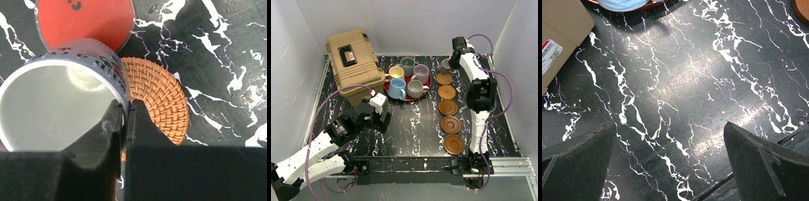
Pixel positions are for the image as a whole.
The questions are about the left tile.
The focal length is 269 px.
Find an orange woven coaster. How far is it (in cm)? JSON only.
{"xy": [160, 99], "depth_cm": 22.6}
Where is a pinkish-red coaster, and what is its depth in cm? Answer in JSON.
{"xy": [84, 6], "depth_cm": 22.2}
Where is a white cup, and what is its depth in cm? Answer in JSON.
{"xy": [52, 109], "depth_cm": 17.2}
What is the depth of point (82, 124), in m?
0.180
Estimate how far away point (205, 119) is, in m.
0.227
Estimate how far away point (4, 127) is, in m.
0.137
